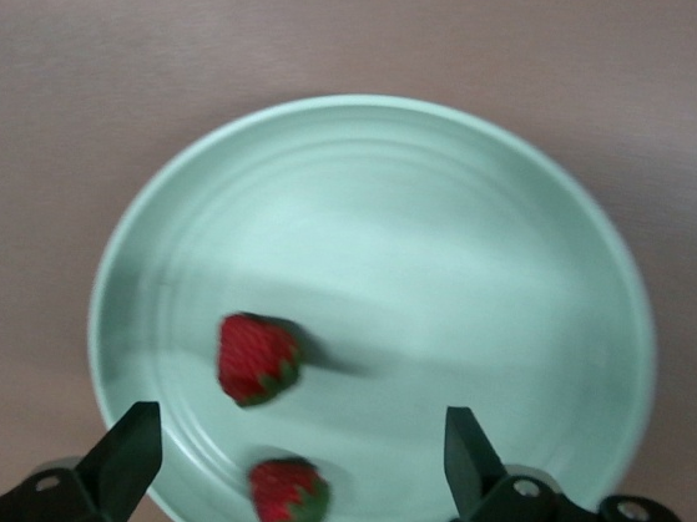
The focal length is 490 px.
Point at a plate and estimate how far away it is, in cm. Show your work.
Pixel: (429, 247)
Endpoints: (89, 320), (651, 320)
Size in the image = 651 - 89 = 562 px
Physical size ≈ 19.4 cm
Distance from the camera = focal length · physical size / size in the image = 490 · 19.4 / 562 = 16.9 cm
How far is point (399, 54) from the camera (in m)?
0.168
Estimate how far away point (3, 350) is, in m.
0.216
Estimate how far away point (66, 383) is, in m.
0.218
